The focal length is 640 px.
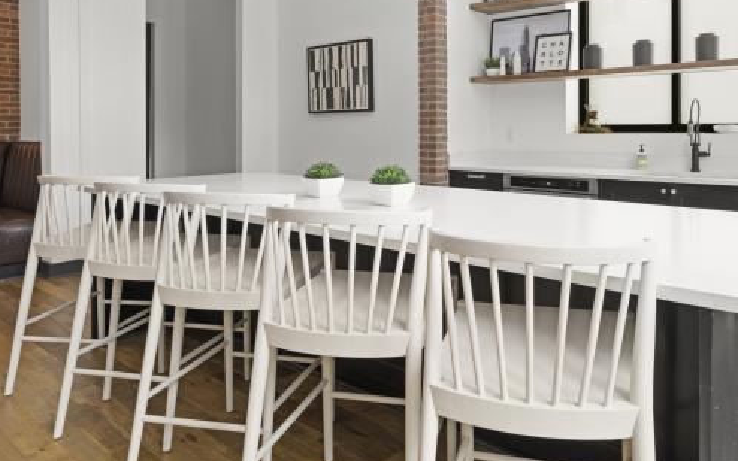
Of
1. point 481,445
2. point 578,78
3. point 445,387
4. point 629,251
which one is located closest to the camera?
point 629,251

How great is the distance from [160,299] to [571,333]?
1.22 meters

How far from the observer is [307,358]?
2.57m

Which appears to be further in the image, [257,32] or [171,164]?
[171,164]

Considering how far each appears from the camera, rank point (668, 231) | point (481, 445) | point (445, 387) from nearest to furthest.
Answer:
point (445, 387), point (668, 231), point (481, 445)

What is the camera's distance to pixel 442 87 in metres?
4.72

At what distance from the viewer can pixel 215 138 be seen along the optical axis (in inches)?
279

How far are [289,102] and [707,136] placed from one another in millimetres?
3621

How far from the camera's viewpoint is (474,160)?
5058 millimetres

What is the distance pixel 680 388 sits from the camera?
1522mm

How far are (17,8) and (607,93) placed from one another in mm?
5516

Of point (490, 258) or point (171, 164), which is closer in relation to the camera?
point (490, 258)

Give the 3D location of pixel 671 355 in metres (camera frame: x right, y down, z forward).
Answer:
(0.75, 0.31, 1.53)

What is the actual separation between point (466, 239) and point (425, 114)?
3.69m

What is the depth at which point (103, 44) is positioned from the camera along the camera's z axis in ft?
16.8

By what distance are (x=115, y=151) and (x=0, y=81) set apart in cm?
194

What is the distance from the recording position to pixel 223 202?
1904mm

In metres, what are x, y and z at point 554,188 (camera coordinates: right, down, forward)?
(1.24, -0.28, 4.12)

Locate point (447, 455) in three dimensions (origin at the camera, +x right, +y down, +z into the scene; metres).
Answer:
(0.24, 0.67, 1.96)

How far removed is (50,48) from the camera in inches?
191

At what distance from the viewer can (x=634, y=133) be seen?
444 centimetres

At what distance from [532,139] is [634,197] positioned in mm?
1401

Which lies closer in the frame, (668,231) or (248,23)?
(668,231)
